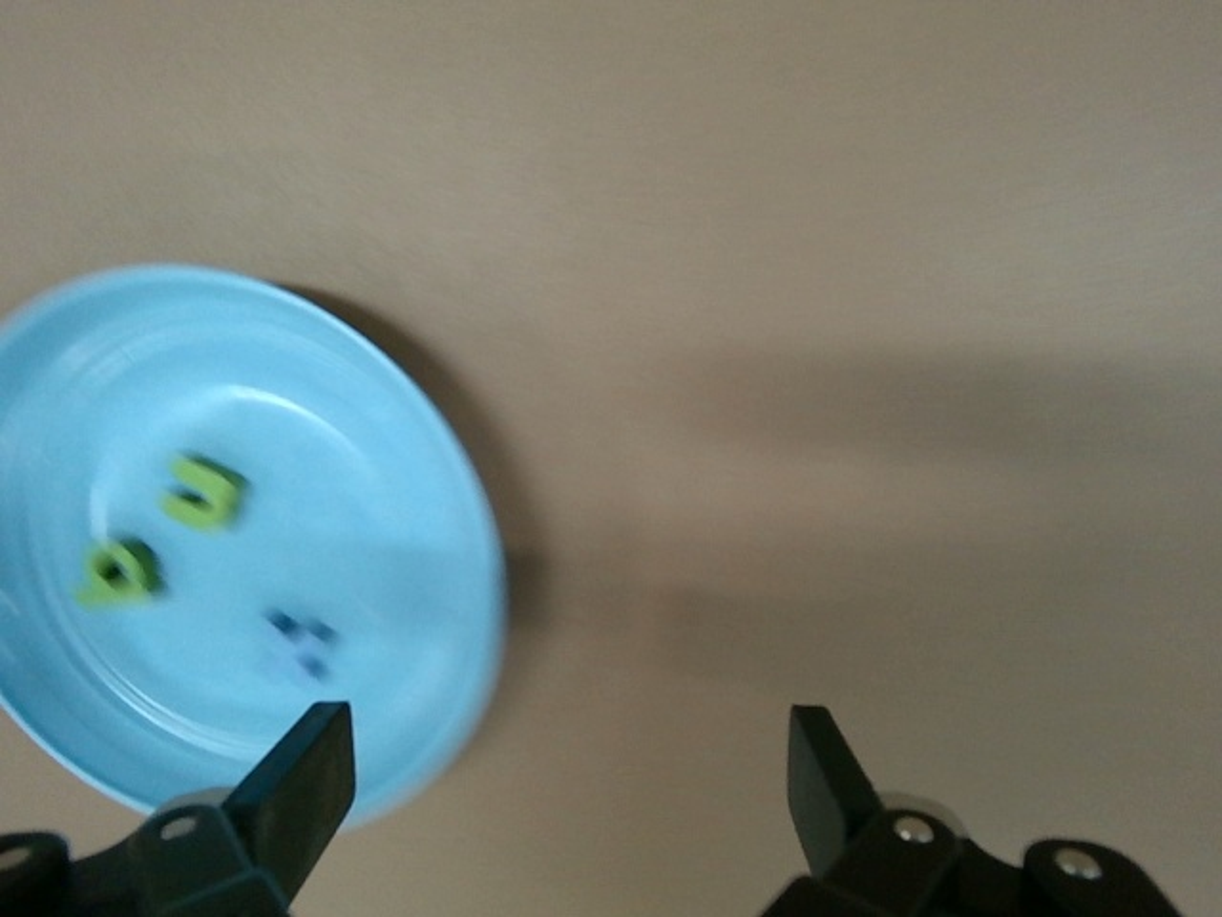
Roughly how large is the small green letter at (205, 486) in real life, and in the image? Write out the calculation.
Physical size ≈ 2.3 cm
Edge pixels: (195, 526), (212, 463)
Apparent size = √((212 − 195)² + (526 − 463)²) = 65 px
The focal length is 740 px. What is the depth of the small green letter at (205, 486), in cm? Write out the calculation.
Distance from the camera = focal length × physical size / apparent size = 740 × 2.3 / 65 = 26.2 cm
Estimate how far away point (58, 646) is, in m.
0.275
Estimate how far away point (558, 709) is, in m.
0.271
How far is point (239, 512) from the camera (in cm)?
26.1
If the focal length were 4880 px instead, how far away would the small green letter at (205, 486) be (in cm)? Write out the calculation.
Distance from the camera = focal length × physical size / apparent size = 4880 × 2.3 / 65 = 172.7 cm
